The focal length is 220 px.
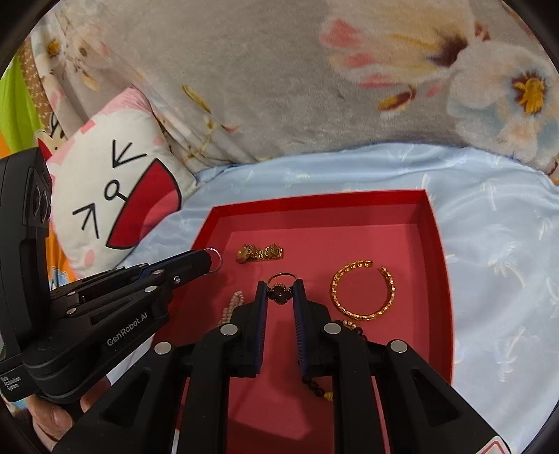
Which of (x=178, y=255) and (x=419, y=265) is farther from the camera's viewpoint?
(x=419, y=265)

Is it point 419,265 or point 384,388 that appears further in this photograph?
point 419,265

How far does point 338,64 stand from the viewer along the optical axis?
0.595 ft

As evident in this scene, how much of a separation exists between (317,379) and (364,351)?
0.114 meters

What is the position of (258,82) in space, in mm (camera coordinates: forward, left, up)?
(237, 30, 204)

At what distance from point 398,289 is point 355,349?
0.133 m

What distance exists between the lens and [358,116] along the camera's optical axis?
0.239 meters

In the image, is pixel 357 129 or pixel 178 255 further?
pixel 357 129

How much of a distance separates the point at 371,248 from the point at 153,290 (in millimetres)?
193

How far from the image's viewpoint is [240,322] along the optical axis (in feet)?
0.272

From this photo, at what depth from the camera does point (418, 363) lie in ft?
0.172

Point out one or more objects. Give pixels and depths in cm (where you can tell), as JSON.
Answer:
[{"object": "blue sheet", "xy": [495, 244]}, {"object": "gold bangle", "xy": [363, 291]}, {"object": "dark bead bracelet", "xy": [316, 384]}, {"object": "red box", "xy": [314, 202], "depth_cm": 21.7}, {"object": "gold watch", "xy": [260, 253], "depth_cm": 24.4}, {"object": "black flower", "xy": [279, 294], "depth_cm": 11.9}]

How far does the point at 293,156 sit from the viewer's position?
1.022 feet

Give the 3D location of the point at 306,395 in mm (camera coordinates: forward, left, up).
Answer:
(140, -21, -132)

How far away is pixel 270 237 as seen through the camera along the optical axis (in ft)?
0.851

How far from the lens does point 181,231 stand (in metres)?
0.326

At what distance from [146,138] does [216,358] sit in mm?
433

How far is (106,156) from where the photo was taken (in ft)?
0.935
